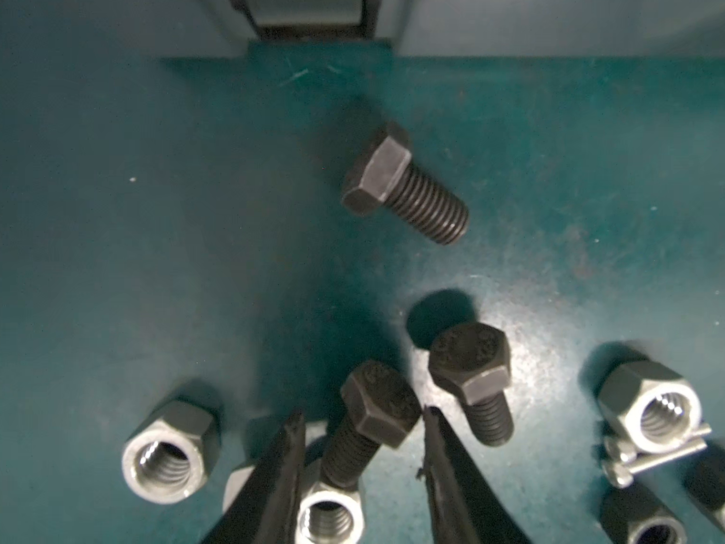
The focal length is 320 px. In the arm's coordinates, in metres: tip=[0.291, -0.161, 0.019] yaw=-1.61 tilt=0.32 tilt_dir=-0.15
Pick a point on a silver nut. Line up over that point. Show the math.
Silver nut: at (331, 512)
Where the gripper would land: (360, 433)
Offset right in the image: about -0.009 m
Offset up in the image: about -0.032 m
Image right, in the arm's axes = (cos(yaw), sin(yaw)) = (cos(-1.61), sin(-1.61)) = (-0.039, -0.999)
Image up, in the arm's axes = (-sin(yaw), cos(yaw)) = (0.999, -0.039)
Move = offset right * image right + offset up * image up = -0.009 * (-0.039, -0.999) + (-0.032) * (0.999, -0.039) = (-0.032, 0.010) m
Target = tip + move = (0.291, -0.161) + (-0.032, 0.010) = (0.259, -0.151) m
Distance to move = sqrt((-0.032)^2 + 0.010^2) = 0.034 m
Lined up before moving (within 0.02 m)? 0.034 >= 0.02, so no
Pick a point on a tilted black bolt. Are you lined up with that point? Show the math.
Tilted black bolt: at (378, 407)
Where the gripper would land: (360, 433)
Offset right in the image: about 0.005 m
Offset up in the image: about 0.011 m
Image right, in the arm's axes = (cos(yaw), sin(yaw)) = (cos(-1.61), sin(-1.61)) = (-0.039, -0.999)
Image up, in the arm's axes = (-sin(yaw), cos(yaw)) = (0.999, -0.039)
Move = offset right * image right + offset up * image up = 0.005 * (-0.039, -0.999) + 0.011 * (0.999, -0.039) = (0.011, -0.005) m
Target = tip + move = (0.291, -0.161) + (0.011, -0.005) = (0.302, -0.166) m
Distance to move = sqrt(0.011^2 + (-0.005)^2) = 0.012 m
Lined up (within 0.02 m)? 0.012 < 0.02, so yes
